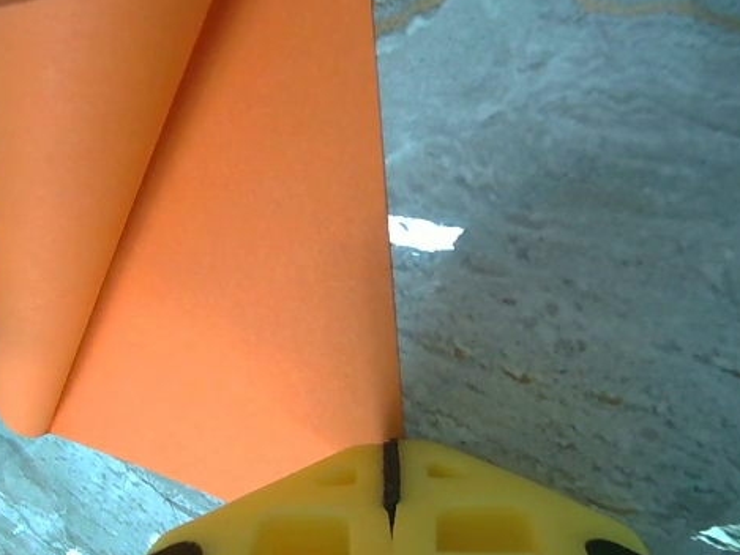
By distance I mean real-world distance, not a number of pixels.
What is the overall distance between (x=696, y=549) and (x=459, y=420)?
3.2 cm

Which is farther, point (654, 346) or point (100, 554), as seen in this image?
point (100, 554)

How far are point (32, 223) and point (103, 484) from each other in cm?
9.3

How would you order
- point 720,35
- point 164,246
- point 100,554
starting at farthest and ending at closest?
point 100,554 → point 164,246 → point 720,35

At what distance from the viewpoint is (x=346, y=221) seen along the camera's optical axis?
0.260ft

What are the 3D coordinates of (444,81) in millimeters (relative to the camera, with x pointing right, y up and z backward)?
(8, 21, -64)

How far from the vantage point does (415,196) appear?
7.3 cm

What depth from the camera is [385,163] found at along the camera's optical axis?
2.86 inches

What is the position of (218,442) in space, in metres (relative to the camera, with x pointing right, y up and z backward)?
(-0.029, -0.031, -0.119)

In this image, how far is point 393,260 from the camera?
0.079 metres

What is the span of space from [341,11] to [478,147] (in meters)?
0.021

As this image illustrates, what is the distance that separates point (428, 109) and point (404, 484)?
4.5 cm

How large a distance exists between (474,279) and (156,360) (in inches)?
2.70

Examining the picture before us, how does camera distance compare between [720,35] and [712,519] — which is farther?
[712,519]

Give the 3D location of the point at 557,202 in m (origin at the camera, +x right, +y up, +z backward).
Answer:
(0.020, 0.008, -0.064)

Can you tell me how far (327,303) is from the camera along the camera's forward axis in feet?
0.287

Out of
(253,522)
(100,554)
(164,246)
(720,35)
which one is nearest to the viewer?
(720,35)

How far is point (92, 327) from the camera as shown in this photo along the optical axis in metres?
0.121

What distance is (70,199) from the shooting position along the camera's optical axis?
0.087 metres

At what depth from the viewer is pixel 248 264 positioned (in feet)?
0.300

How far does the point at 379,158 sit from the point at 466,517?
0.142 feet

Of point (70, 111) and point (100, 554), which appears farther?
point (100, 554)

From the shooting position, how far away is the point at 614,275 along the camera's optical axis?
64 millimetres
